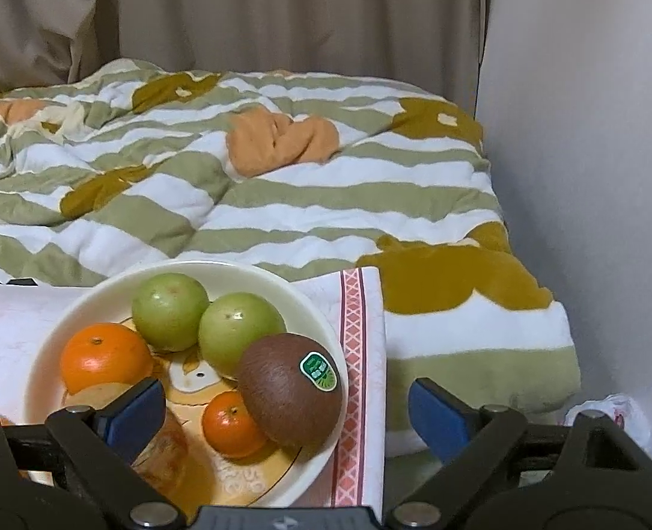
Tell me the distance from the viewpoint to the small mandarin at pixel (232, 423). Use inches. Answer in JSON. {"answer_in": 9}
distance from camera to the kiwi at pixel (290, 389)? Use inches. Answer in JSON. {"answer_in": 8}
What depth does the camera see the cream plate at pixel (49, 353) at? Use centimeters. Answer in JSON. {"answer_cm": 25}
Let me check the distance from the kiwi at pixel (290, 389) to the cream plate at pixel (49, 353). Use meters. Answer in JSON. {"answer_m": 0.17}
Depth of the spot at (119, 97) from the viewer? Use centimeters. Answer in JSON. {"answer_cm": 101}
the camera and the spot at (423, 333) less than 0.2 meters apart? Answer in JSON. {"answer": false}
